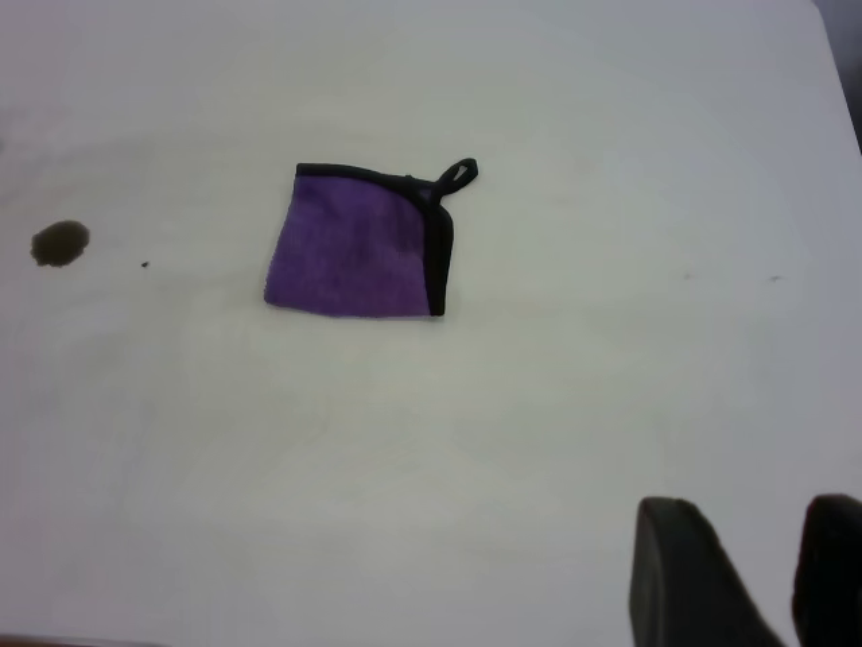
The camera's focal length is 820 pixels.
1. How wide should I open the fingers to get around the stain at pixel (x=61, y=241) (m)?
0.041 metres
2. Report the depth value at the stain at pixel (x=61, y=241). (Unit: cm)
56.9 centimetres
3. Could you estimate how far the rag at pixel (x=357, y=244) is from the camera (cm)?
55.5 centimetres
